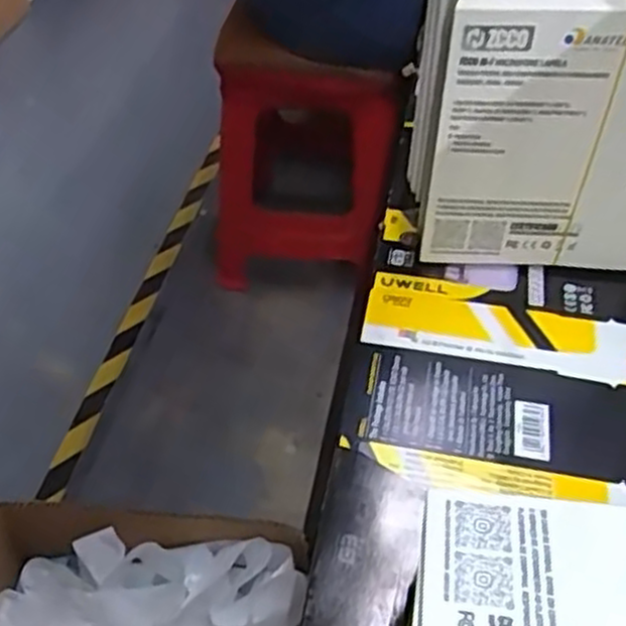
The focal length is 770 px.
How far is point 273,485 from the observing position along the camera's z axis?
1270mm

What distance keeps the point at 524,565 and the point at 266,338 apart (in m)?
1.219

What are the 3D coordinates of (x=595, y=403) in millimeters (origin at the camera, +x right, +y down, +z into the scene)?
(125, 41, 349)

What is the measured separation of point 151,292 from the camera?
152.4 centimetres

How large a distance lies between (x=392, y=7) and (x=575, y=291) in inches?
34.49

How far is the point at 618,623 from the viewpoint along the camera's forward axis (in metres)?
0.209

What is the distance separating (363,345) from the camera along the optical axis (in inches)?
14.56

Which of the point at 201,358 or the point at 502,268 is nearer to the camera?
the point at 502,268

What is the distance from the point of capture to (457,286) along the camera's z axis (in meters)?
0.400

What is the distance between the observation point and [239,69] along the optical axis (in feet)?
4.201

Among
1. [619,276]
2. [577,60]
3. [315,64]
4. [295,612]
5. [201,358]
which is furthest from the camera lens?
[201,358]

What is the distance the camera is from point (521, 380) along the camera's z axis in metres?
0.356

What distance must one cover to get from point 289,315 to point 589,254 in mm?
1061

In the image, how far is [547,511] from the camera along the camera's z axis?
0.775 ft

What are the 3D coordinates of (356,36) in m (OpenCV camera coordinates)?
(0.064, -0.420, 1.233)

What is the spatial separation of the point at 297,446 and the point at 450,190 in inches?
36.84

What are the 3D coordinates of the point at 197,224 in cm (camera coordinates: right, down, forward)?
(-26.5, -19.9, 176.2)

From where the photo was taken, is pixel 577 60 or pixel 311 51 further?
pixel 311 51

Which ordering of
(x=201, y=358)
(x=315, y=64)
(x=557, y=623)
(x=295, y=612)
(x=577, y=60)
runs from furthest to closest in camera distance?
(x=201, y=358)
(x=315, y=64)
(x=295, y=612)
(x=577, y=60)
(x=557, y=623)

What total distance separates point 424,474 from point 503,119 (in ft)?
0.544

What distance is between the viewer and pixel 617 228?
1.279 ft

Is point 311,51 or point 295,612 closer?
point 295,612
